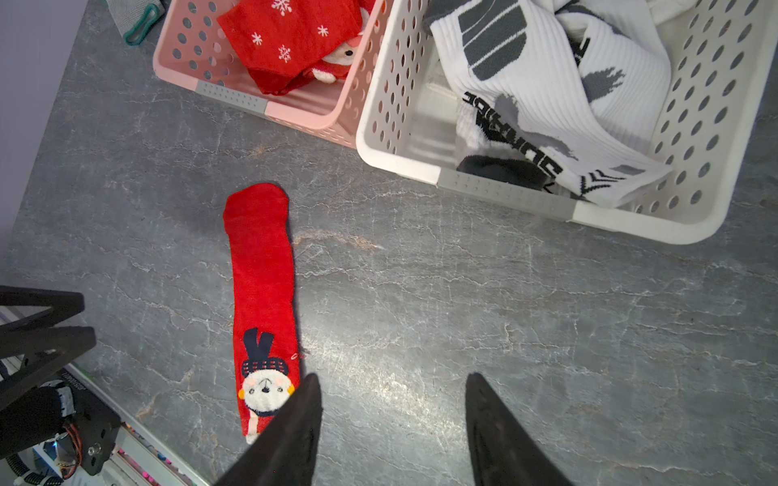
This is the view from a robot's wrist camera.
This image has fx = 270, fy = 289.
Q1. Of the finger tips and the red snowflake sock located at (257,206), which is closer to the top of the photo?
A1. the red snowflake sock located at (257,206)

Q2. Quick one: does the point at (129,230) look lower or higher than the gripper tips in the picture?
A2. higher

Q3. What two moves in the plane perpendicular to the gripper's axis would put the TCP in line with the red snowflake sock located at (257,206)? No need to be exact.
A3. 15 cm to the left / 2 cm down

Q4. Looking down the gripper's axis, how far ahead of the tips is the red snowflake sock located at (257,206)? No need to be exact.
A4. 23 cm

